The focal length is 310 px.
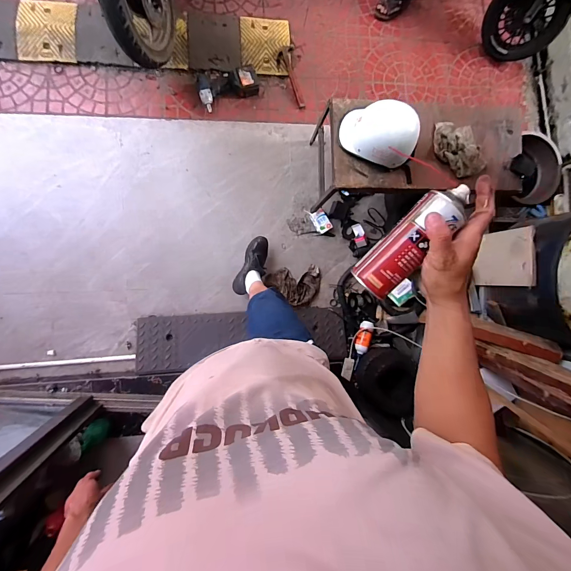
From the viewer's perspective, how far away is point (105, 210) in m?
1.401

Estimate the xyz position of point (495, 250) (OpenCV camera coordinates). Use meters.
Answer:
(0.887, -0.153, 1.311)

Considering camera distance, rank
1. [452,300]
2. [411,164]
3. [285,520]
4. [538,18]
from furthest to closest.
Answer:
[538,18]
[411,164]
[452,300]
[285,520]

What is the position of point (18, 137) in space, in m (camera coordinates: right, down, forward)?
(-1.188, -0.660, 1.340)

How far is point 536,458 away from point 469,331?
133.8cm

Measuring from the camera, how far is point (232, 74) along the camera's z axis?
1.416 m

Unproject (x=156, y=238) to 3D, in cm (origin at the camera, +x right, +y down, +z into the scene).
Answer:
(-61.4, -22.9, 145.2)

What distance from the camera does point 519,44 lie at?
5.352ft

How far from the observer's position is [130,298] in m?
1.449

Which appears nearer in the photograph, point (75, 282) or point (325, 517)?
point (325, 517)

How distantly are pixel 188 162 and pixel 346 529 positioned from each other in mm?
1514

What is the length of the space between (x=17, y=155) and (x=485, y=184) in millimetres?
1788

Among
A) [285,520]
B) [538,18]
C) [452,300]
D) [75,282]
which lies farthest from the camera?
[538,18]

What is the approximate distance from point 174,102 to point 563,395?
6.679 ft

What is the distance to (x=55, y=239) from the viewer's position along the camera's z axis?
1377mm

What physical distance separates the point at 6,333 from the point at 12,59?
122.8cm

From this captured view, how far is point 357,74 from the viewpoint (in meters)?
1.569

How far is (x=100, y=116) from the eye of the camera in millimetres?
1376

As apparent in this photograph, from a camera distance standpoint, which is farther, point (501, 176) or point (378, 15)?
point (378, 15)

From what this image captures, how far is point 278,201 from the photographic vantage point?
149.9cm

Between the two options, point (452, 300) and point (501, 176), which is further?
point (501, 176)

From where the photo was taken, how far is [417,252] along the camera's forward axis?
0.416m

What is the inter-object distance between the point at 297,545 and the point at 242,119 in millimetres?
1633
